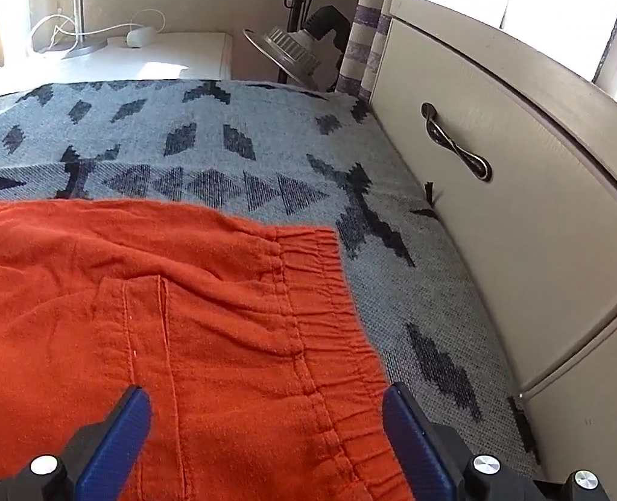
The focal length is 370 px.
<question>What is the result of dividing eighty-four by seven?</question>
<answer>It is twelve.</answer>
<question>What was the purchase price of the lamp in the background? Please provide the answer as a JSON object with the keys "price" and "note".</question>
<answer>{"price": null, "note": "The price of the lamp cannot be determined from the photo."}</answer>
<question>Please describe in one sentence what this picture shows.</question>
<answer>The picture shows a red-orange garment with a gathered elastic edge lying on a grey and black patterned blanket, beside a piece of pale furniture with a dark twisted handle, with gripper fingers visible at the bottom.</answer>
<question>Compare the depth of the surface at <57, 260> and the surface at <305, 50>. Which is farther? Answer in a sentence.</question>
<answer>Comparing the surface at <305, 50> and the surface at <57, 260>, the more distant object is the surface at <305, 50>.</answer>
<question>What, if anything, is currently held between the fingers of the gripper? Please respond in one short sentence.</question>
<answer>The gripper does not appear to be holding anything.</answer>
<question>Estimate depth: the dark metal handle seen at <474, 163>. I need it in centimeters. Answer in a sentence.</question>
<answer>The dark metal handle seen at <474, 163> lies at roughly 27.4 centimeters from the camera.</answer>
